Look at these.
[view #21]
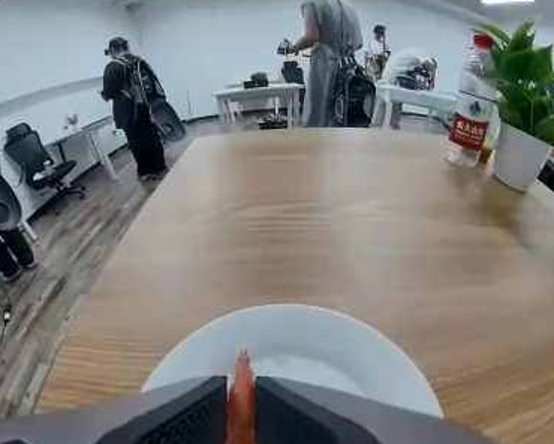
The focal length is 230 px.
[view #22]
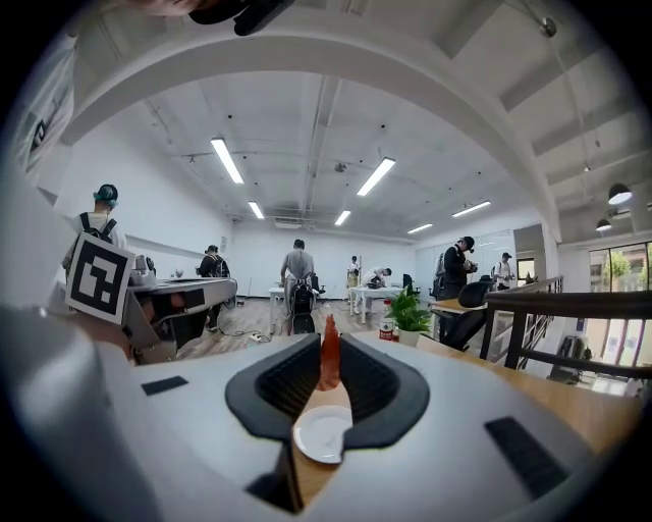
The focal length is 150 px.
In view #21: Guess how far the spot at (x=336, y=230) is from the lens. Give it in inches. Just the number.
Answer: 9.2
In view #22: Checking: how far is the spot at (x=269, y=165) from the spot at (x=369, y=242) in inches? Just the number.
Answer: 186.5
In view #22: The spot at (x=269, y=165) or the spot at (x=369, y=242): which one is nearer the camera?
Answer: spot at (x=269, y=165)
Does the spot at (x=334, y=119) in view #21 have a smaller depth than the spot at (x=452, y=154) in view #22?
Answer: Yep.
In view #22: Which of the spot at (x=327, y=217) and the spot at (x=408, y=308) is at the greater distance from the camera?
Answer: spot at (x=327, y=217)
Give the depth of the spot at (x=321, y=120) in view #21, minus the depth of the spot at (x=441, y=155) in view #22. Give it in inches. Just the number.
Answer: -35.8
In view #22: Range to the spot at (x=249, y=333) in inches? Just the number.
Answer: 97.7
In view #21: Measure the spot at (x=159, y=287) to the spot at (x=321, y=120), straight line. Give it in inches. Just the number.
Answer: 68.5
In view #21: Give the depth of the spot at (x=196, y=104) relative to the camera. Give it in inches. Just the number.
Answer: 203.1
